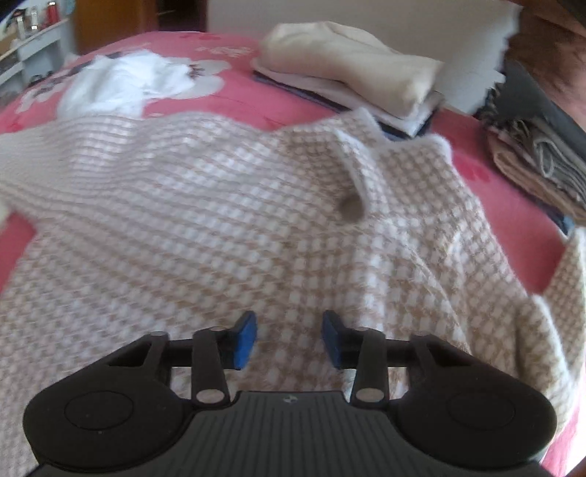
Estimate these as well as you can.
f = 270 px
**Question:** Any pink floral bedspread in view?
**Answer:** Yes

**Question:** Estimate the distance between the camera and the crumpled white garment @ <121, 84>. Reply in plain English.
**Answer:** 255 millimetres from the camera.

